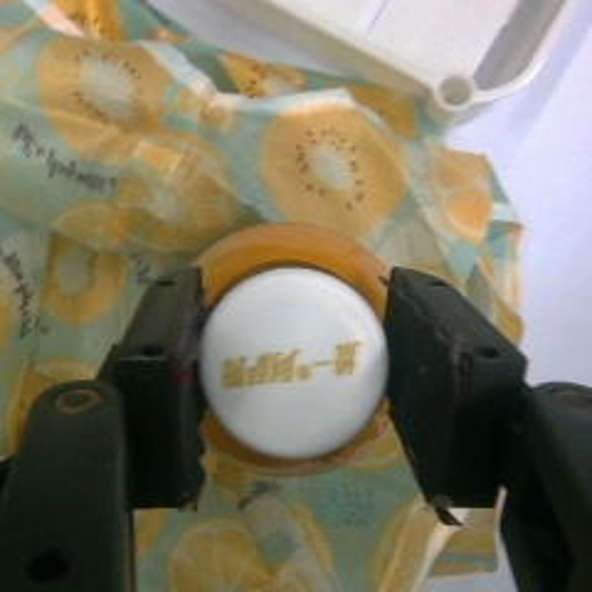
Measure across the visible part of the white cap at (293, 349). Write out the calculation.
Real size ≈ 3.3 cm
Opposite edges: (293, 270), (293, 457)
Size in the image = 457 - 270 = 187 px
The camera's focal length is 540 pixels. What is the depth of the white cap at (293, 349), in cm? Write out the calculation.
Distance from the camera = focal length · real size / size in the image = 540 · 3.3 / 187 = 9.5 cm
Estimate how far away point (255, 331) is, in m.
0.095
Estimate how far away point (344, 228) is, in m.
0.176
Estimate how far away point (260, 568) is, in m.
0.165
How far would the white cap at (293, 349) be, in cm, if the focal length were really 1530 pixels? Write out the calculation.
Distance from the camera = focal length · real size / size in the image = 1530 · 3.3 / 187 = 27.0 cm
